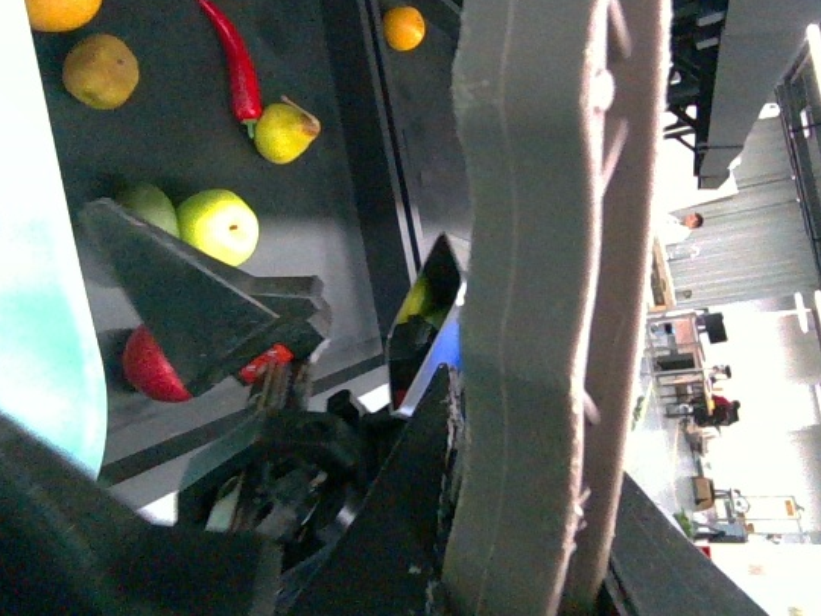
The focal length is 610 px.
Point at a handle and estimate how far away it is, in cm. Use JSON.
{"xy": [546, 236], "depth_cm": 5.2}
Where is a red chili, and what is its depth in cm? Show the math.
Position in the image: (231, 46)
Endpoints: (216, 7), (254, 122)
Size in the image = √((254 - 216)² + (122 - 7)²) = 121 px
Actual size ≈ 13.7 cm
Depth = focal length × actual size / size in the image = 610 × 13.7 / 121 = 69.1 cm
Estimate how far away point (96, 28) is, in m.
0.554
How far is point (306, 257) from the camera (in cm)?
78.1
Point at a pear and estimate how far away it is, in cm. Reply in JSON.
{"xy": [288, 131], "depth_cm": 71.5}
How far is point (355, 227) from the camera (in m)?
0.900
